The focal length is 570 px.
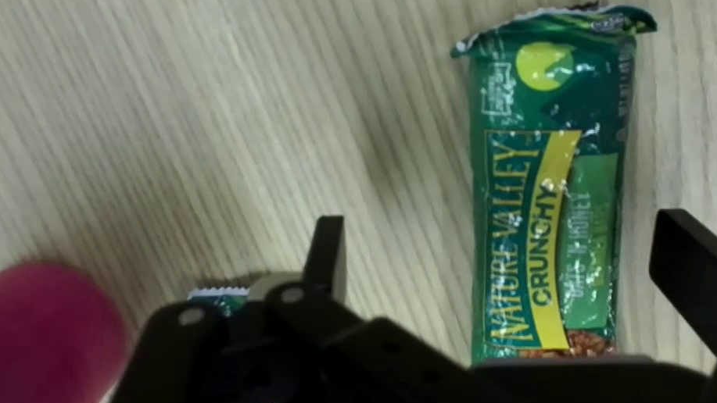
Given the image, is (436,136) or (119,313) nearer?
(436,136)

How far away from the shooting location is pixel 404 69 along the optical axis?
0.557 feet

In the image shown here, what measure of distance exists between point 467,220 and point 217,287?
0.297 feet

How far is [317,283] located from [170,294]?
10.7cm

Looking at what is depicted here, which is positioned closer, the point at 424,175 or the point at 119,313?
the point at 424,175

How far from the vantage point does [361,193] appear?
0.186m

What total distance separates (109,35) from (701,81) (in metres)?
0.178

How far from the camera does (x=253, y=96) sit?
18.0 cm

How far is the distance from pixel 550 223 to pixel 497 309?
0.031 m

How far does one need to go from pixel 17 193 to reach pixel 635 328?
0.215 m

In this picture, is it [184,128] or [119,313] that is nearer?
[184,128]

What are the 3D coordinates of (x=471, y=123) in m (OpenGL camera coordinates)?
(0.032, 0.022, -0.158)

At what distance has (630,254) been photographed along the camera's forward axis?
0.588 feet

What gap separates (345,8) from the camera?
16.6cm

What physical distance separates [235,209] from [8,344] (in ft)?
0.241

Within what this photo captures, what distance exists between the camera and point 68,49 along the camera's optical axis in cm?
18.4

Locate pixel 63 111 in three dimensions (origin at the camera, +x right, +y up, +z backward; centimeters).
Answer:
(-9.6, 3.0, -19.1)

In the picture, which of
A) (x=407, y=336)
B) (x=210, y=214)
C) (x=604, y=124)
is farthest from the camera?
(x=210, y=214)

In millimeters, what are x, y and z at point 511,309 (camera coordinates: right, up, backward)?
(44, -31, -165)

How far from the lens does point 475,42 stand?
14.7cm

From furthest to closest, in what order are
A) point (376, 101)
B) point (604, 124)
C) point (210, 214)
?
1. point (210, 214)
2. point (376, 101)
3. point (604, 124)

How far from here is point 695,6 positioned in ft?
0.496

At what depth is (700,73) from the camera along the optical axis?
0.515 ft
